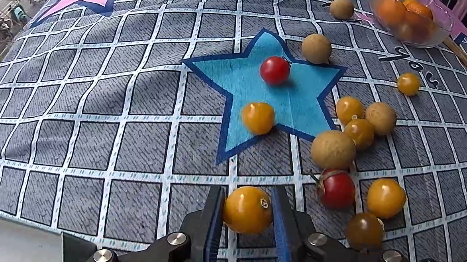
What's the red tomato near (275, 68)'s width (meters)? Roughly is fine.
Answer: Around 0.02 m, I'd say.
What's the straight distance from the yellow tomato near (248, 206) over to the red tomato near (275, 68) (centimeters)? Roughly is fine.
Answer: Estimated: 10 cm.
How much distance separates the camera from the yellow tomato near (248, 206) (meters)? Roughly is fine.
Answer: About 0.11 m from the camera.
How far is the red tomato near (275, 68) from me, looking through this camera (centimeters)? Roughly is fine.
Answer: Maybe 17 cm.
